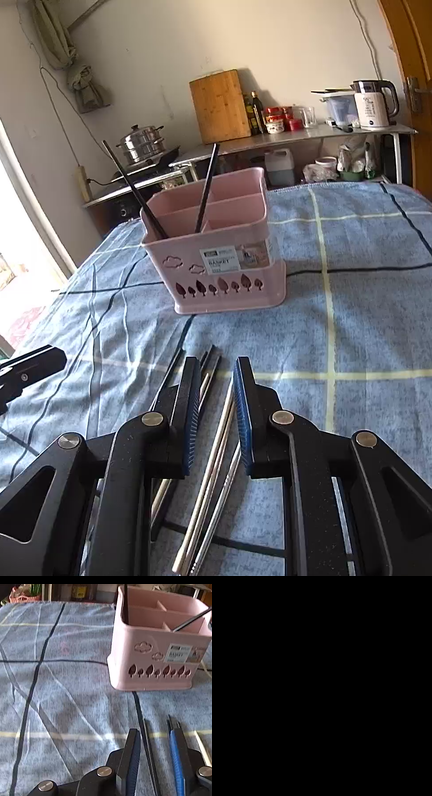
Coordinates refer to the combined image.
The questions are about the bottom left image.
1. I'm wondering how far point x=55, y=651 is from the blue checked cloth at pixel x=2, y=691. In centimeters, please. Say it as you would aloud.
Thirteen centimetres.
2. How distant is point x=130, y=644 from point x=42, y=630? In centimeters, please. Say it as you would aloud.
Twenty-six centimetres.
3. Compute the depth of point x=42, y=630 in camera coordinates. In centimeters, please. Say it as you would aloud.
Forty-two centimetres.
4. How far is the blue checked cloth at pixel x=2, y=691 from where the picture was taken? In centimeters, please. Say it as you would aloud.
Twenty-eight centimetres.
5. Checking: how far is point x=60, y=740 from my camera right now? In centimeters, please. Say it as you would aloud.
Twenty-three centimetres.
